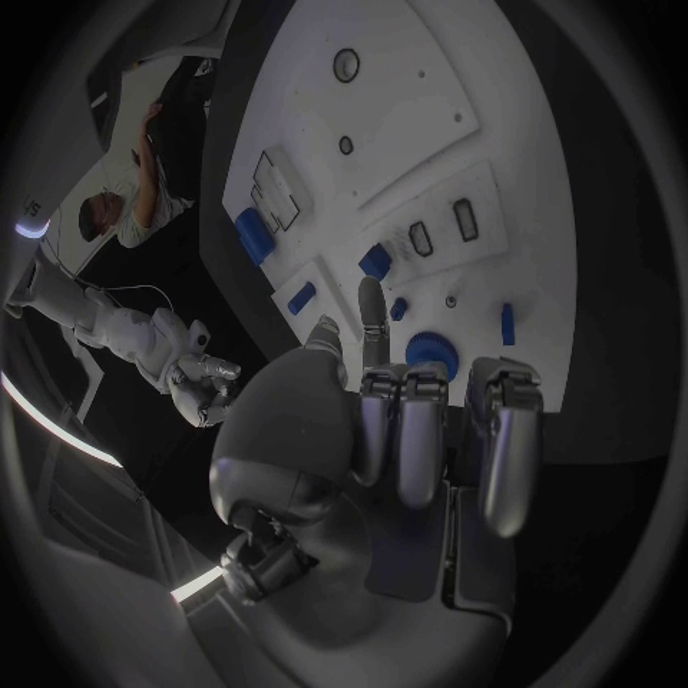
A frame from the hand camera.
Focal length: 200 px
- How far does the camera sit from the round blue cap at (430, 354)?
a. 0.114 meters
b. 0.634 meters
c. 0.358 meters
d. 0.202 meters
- d. 0.202 meters
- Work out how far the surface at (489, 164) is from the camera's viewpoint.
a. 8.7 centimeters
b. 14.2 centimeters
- a. 8.7 centimeters
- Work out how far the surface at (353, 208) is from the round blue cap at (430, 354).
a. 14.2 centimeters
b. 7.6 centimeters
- a. 14.2 centimeters
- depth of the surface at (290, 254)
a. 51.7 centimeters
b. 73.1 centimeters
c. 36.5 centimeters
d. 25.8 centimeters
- d. 25.8 centimeters
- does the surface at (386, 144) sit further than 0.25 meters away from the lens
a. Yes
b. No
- b. No
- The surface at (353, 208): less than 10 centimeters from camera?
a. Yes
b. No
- b. No
